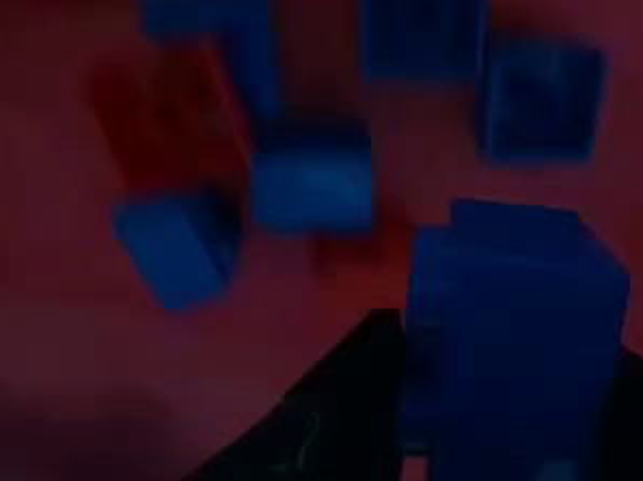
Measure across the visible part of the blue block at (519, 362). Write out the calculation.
Physical size ≈ 2.4 cm
Opposite edges: (411, 348), (614, 376)
Apparent size = √((614 - 411)² + (376 - 348)²) = 205 px
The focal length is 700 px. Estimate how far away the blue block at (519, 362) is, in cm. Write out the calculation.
Distance = focal length × physical size / apparent size = 700 × 2.4 / 205 = 8.2 cm
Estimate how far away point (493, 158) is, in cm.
19.6
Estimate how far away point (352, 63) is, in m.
0.205
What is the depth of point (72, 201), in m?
0.214
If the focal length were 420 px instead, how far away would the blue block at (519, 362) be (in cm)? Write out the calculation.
Distance = focal length × physical size / apparent size = 420 × 2.4 / 205 = 4.9 cm
